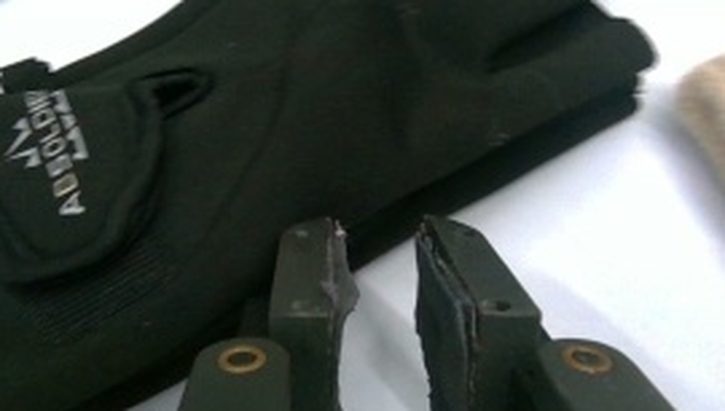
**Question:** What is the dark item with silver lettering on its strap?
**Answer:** It looks like a black fabric glove with a fastening strap.

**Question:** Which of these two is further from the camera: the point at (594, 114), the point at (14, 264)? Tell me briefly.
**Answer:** Farther: the point at (594, 114)

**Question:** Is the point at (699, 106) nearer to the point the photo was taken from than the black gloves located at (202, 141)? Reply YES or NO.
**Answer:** NO.

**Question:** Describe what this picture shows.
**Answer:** A gripper's two worn dark jaws are open in front of a black fabric item with a printed strap, with part of something beige and fuzzy at the right edge.

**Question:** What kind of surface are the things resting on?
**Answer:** A plain white surface.

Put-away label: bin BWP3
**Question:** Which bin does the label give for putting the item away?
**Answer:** The label gives bin BWP3.

